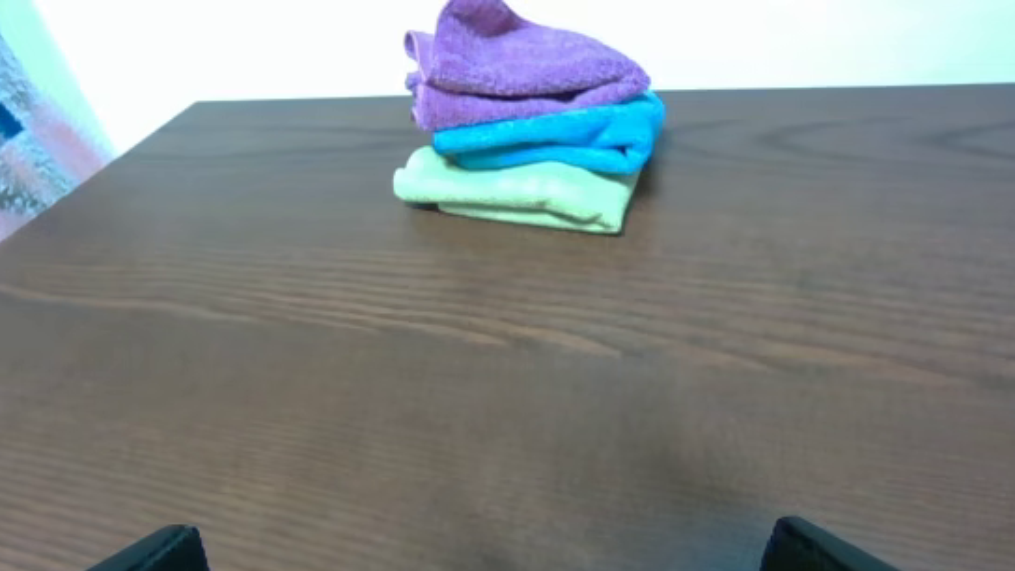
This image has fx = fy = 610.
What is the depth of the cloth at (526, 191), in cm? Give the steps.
Physical size ≈ 16.1 cm
Edge pixels: (394, 175), (625, 204)
Size in pixels = √((625 - 394)² + (204 - 175)²) = 233 px
Depth = focal length · physical size / size in pixels = 610 · 16.1 / 233 = 42.2 cm
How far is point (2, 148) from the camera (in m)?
0.698
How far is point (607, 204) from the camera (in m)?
0.383
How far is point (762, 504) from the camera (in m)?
0.246
